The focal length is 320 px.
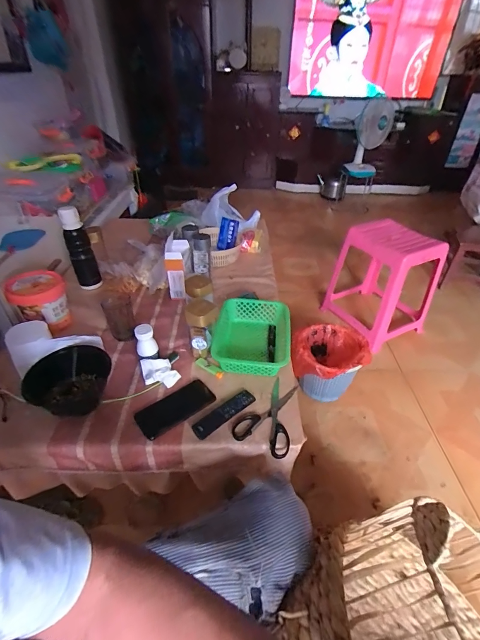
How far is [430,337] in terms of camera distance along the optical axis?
1.531 meters

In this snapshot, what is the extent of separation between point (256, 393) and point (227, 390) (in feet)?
0.221

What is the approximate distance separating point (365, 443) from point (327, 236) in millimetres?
1497

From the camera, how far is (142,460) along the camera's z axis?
0.626 metres

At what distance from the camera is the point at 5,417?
0.654 metres

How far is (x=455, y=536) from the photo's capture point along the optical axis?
600mm

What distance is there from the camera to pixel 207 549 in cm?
44.8

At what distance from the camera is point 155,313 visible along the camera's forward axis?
91.1 cm

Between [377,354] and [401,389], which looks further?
[377,354]

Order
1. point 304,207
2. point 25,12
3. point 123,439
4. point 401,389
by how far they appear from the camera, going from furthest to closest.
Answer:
point 304,207 → point 25,12 → point 401,389 → point 123,439

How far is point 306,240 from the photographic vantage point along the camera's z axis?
224.9 cm

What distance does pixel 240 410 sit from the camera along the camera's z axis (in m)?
0.677

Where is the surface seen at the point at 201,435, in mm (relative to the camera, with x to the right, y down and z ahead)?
(-75, 225, 627)

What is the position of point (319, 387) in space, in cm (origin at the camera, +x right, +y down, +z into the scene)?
(29.1, 24.9, 118.5)

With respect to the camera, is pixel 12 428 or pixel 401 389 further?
pixel 401 389

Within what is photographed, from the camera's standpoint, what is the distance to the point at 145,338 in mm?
724

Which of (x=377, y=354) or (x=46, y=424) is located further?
(x=377, y=354)

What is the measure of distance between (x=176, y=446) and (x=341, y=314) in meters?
1.172

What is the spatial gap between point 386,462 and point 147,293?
97.0 cm

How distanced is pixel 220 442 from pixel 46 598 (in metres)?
0.413

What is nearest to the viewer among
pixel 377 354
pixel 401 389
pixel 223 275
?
pixel 223 275

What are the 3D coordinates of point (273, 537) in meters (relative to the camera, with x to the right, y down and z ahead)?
(0.048, 0.316, 0.469)

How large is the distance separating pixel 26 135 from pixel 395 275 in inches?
65.64
